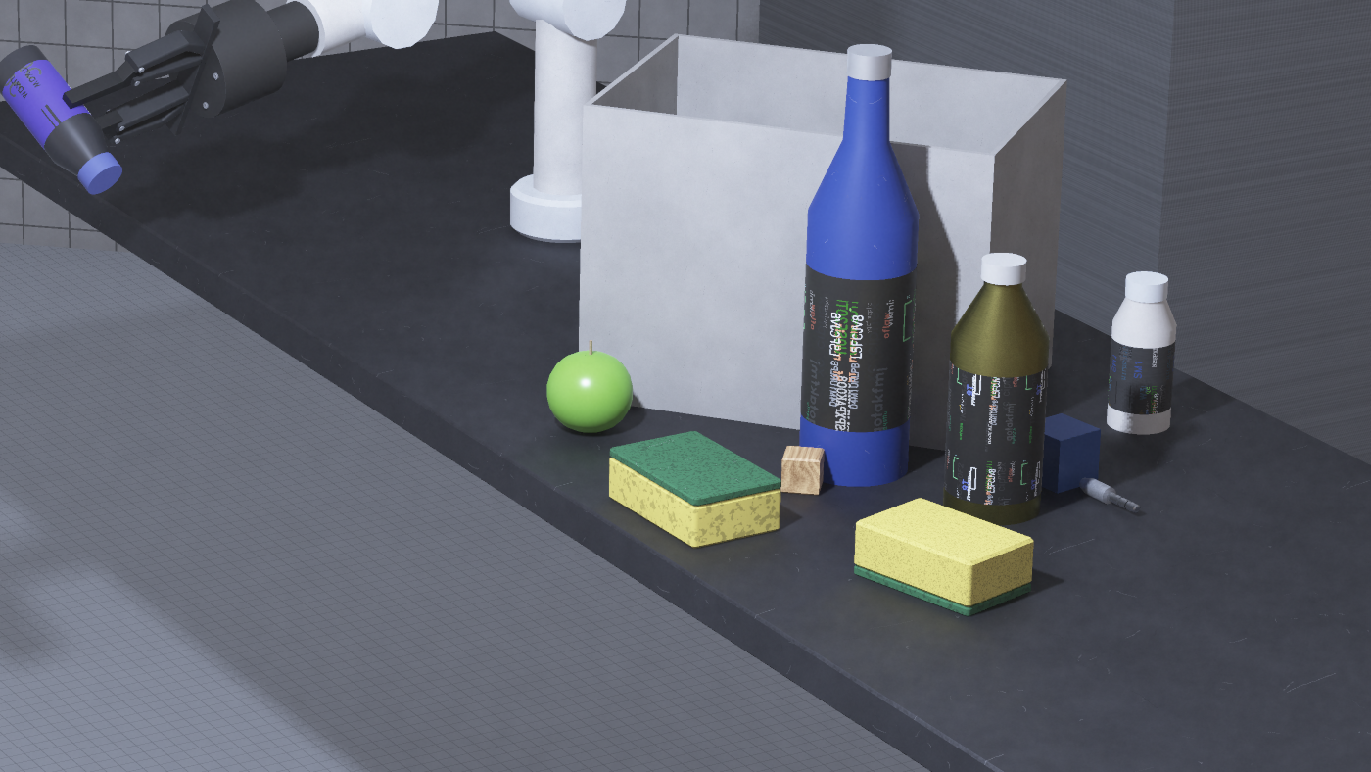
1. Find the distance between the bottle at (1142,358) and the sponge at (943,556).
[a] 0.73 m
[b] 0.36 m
b
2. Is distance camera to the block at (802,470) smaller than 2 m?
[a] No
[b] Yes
a
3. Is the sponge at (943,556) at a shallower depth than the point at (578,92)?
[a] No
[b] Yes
b
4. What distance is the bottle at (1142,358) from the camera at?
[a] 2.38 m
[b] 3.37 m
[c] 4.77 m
b
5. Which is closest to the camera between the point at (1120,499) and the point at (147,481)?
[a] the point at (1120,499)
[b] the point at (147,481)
a
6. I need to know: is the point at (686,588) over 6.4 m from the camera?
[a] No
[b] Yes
a
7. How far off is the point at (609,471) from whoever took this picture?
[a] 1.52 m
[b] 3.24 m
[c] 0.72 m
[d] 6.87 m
b
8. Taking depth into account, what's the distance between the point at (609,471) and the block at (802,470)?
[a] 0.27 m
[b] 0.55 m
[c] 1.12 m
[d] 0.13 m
d
